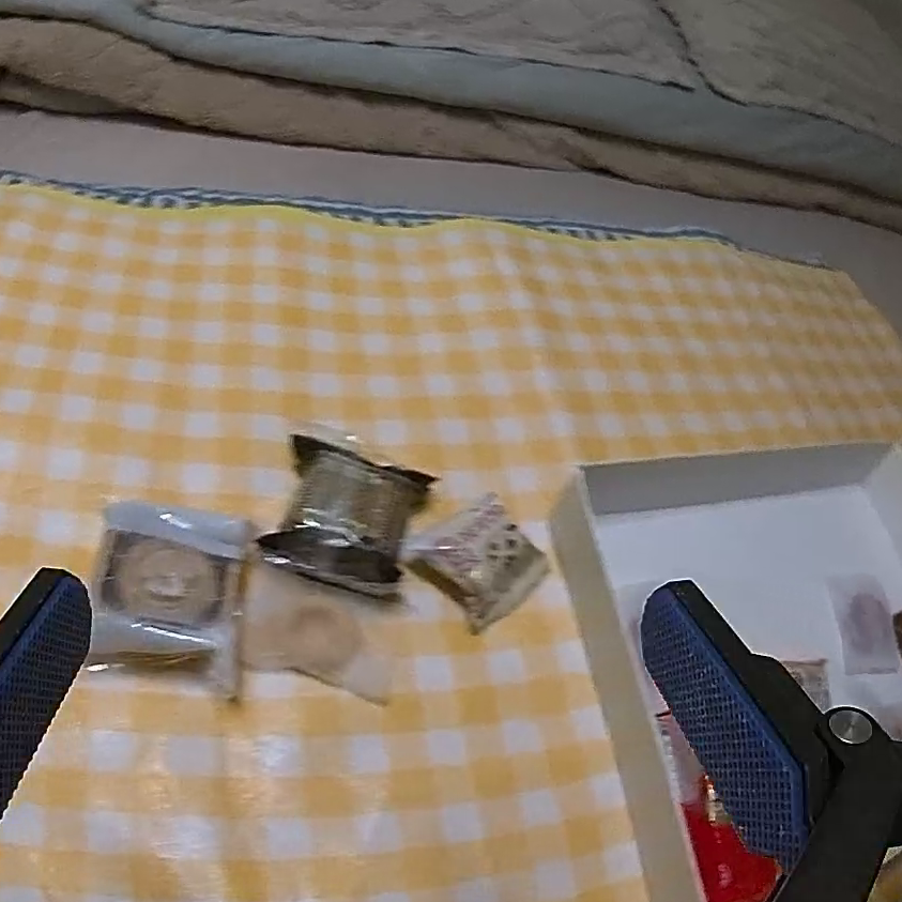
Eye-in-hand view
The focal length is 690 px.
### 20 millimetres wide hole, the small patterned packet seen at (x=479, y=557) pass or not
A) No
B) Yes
A

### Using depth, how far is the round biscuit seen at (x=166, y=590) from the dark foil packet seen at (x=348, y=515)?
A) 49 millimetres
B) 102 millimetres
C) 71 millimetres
B

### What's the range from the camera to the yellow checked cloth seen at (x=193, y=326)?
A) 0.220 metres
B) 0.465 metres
B

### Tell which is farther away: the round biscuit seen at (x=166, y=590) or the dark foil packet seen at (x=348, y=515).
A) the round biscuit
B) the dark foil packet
B

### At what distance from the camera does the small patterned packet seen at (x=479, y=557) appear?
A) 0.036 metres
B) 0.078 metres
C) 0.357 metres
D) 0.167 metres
C

